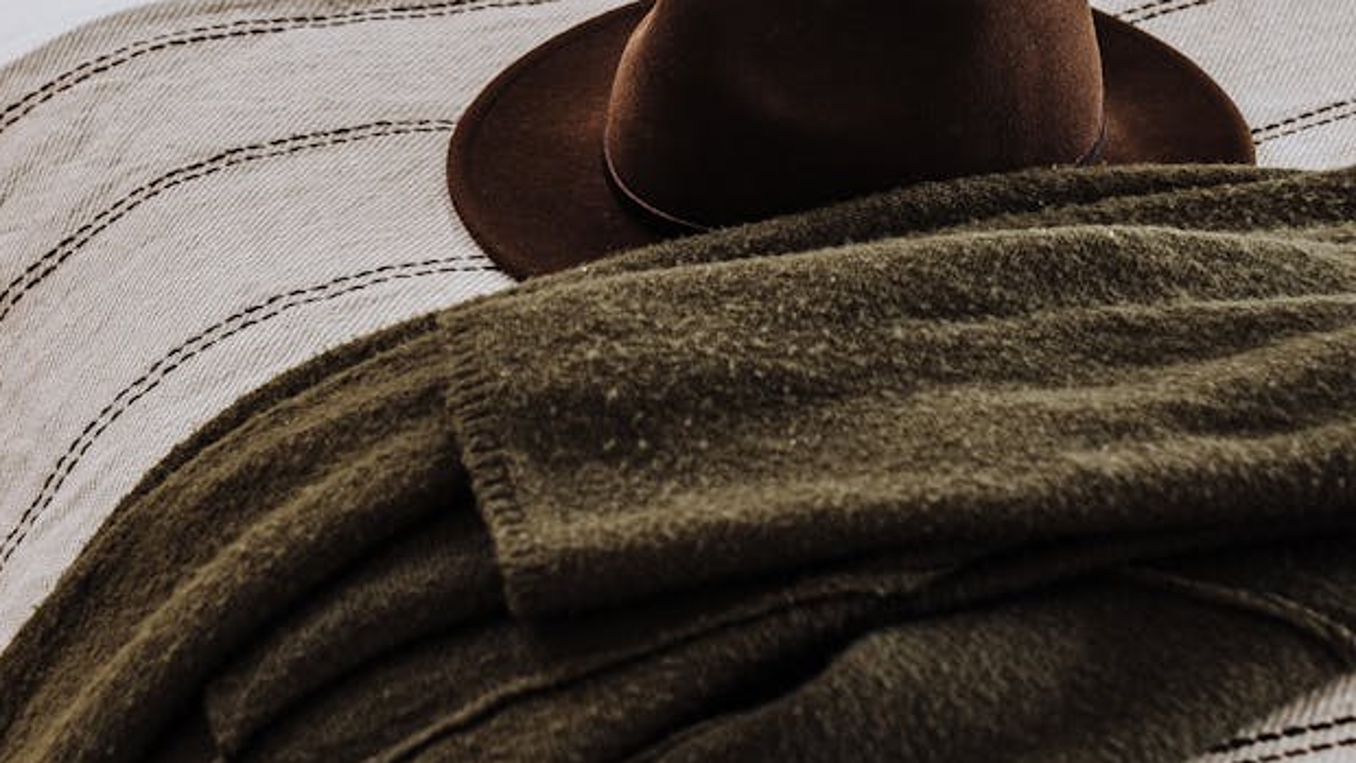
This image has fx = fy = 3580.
Prompt: If you measured straight from the brown felt hat at (825,68) to the hat brim at (591,219) with a ruler, what would you get? Use a full sentence.
Response: Going straight from the brown felt hat at (825,68) to the hat brim at (591,219) covers 0.14 m.

